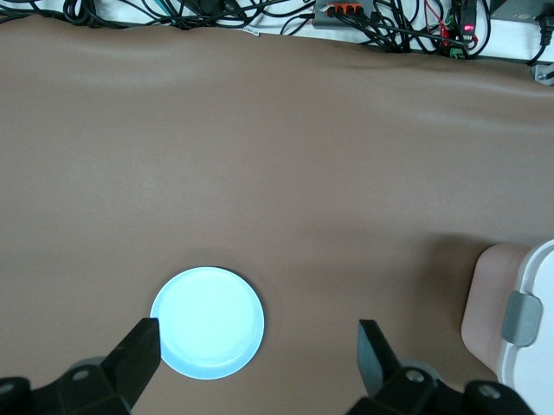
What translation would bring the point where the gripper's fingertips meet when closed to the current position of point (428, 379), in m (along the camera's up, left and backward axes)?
(0.010, -0.056, 0.062)

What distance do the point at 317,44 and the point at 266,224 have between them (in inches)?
12.49

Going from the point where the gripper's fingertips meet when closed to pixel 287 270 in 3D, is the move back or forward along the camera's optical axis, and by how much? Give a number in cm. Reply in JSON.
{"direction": "forward", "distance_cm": 40.4}

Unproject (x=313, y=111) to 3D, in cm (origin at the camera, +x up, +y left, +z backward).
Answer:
(16.8, -5.7, -56.7)

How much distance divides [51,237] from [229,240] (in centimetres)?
29.7

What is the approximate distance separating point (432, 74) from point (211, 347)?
1.963 ft

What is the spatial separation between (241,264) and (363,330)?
0.440 meters

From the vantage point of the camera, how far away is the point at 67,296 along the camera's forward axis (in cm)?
55.7

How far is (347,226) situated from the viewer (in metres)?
0.570

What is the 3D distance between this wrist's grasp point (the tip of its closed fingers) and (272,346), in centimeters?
43.7

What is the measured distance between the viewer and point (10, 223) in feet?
1.814

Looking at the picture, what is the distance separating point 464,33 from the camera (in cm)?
54.7

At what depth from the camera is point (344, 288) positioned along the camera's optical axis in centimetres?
57.1

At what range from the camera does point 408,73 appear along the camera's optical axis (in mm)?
570

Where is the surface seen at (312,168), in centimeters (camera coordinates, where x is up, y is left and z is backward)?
(7.3, -5.6, -56.8)

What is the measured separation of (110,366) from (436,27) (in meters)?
0.673

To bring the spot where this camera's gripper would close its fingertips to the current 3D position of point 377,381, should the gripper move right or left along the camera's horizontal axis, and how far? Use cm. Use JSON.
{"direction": "right", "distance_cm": 4.5}

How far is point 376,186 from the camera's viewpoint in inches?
22.48

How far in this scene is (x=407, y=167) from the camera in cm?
57.2

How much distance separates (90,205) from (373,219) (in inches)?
18.76

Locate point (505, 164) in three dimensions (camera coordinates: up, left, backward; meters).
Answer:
(0.081, -0.392, -0.577)

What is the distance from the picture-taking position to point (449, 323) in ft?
1.890
